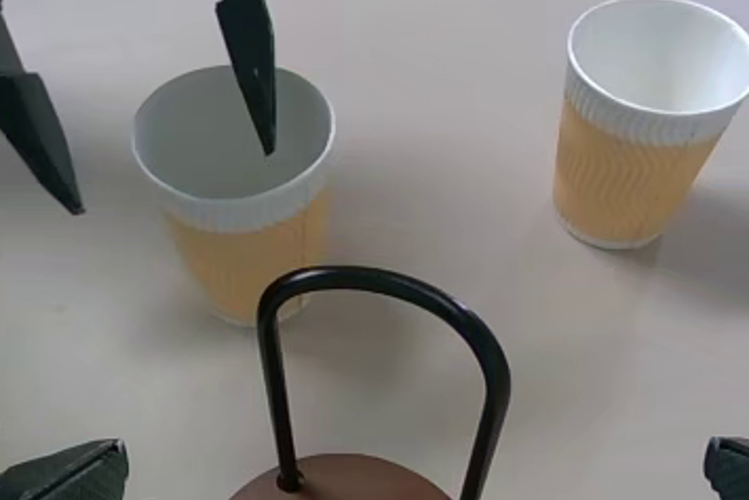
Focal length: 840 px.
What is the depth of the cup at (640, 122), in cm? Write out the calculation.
Actual span ~ 6.0 cm
Opposite edges: (562, 115), (722, 131)
Span in the image = sqrt((722 - 562)**2 + (131 - 115)**2) = 161 px
Distance from the camera = focal length * actual span / span in the image = 840 * 6.0 / 161 = 31.3 cm
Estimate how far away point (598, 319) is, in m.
0.34
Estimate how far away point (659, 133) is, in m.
0.31
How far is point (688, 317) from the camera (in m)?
0.34
